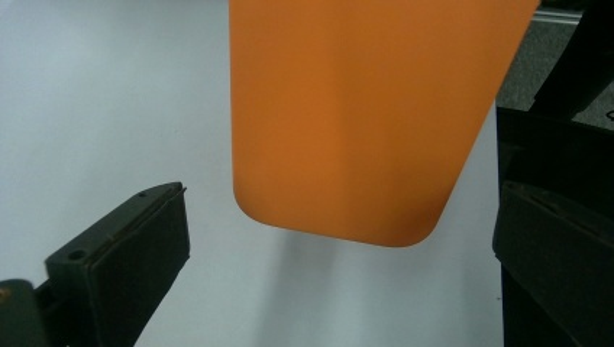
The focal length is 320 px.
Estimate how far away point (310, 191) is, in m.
0.109
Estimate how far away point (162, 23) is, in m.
0.235
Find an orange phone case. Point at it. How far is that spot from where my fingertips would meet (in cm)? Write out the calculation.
Where the fingertips would meet: pixel (334, 194), depth ~ 11.4 cm
Orange phone case: pixel (367, 75), depth ~ 8.4 cm
Forward = object depth - fingertip depth = 8.4 - 11.4 = -3.0 cm
Right of the fingertips ~ 0.6 cm
Down from the fingertips ~ -3.4 cm
Straight-line distance = sqrt(forward**2 + right**2 + down**2) = sqrt((-3.0)**2 + 0.6**2 + (-3.4)**2) = 4.6 cm
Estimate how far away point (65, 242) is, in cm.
17.8
